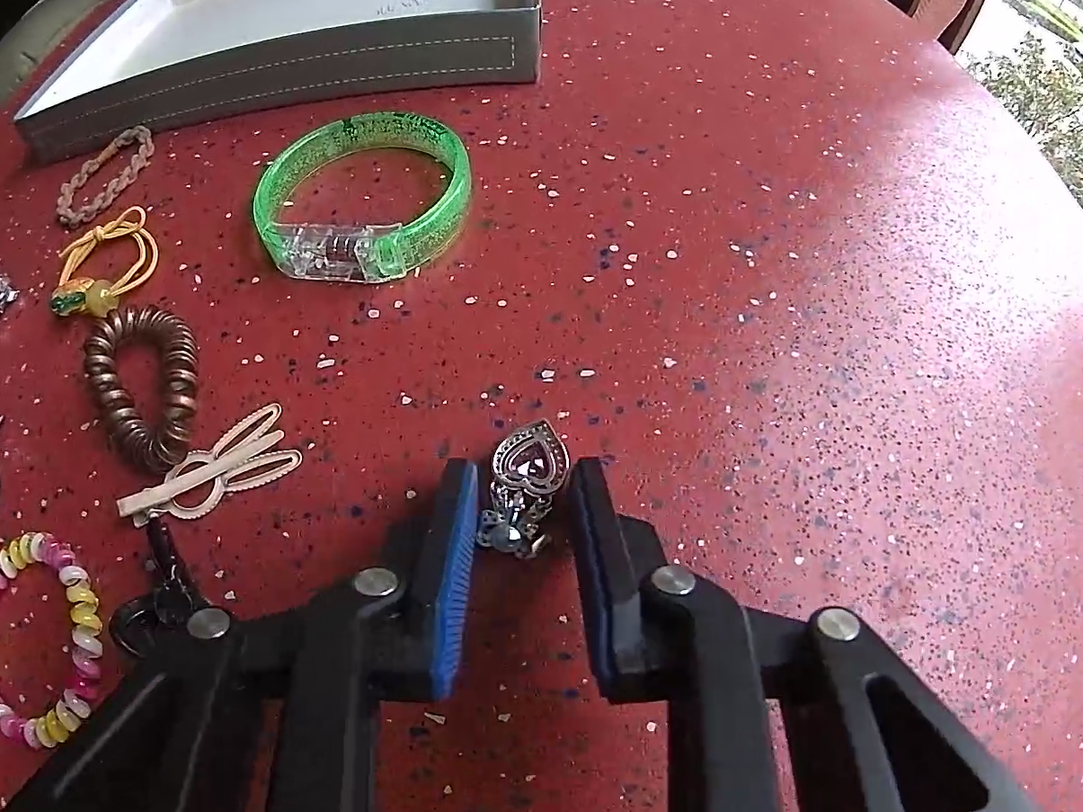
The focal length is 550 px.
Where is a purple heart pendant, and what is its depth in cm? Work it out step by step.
Position in the image: (524, 480)
Edges: (510, 555), (540, 419)
Size in pixels = √((540 - 510)² + (555 - 419)²) = 139 px
Actual size ≈ 3.4 cm
Depth = focal length × actual size / size in pixels = 550 × 3.4 / 139 = 13.5 cm
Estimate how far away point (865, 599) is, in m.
0.110
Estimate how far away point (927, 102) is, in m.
0.234
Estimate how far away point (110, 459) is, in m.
0.132
